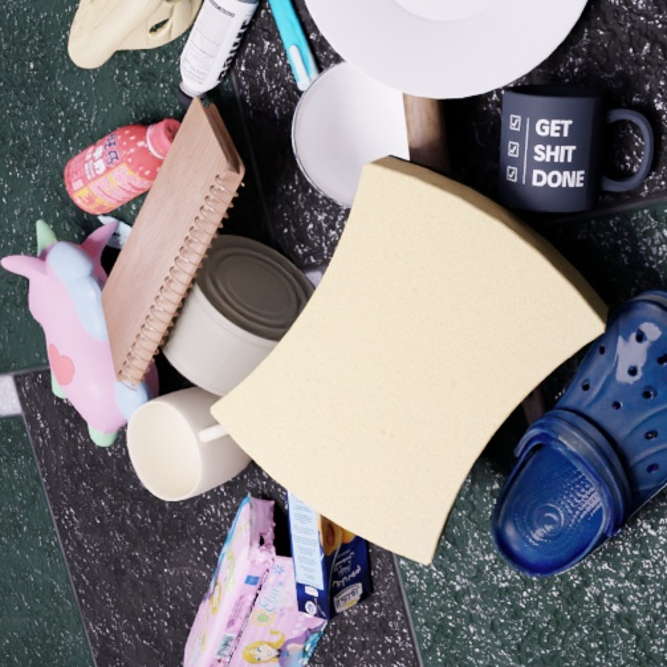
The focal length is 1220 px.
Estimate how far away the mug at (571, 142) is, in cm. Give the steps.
Edge pixels: (500, 150), (654, 150)
Real size ≈ 10.6 cm
Size in pixels = 654 − 500 = 154 px
Distance from the camera = focal length × real size / size in pixels = 1220 × 10.6 / 154 = 84.0 cm
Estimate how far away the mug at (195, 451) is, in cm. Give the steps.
Edge pixels: (155, 398), (205, 492)
Real size ≈ 9.9 cm
Size in pixels = √((205 − 155)² + (492 − 398)²) = 106 px
Distance from the camera = focal length × real size / size in pixels = 1220 × 9.9 / 106 = 113.9 cm
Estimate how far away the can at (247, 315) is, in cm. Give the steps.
Edge pixels: (273, 249), (192, 384)
Real size ≈ 13.5 cm
Size in pixels = √((273 − 192)² + (384 − 249)²) = 157 px
Distance from the camera = focal length × real size / size in pixels = 1220 × 13.5 / 157 = 104.9 cm
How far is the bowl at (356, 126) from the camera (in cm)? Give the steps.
Edge pixels: (303, 175), (401, 93)
Real size ≈ 9.8 cm
Size in pixels = √((401 − 303)² + (175 − 93)²) = 128 px
Distance from the camera = focal length × real size / size in pixels = 1220 × 9.8 / 128 = 93.4 cm
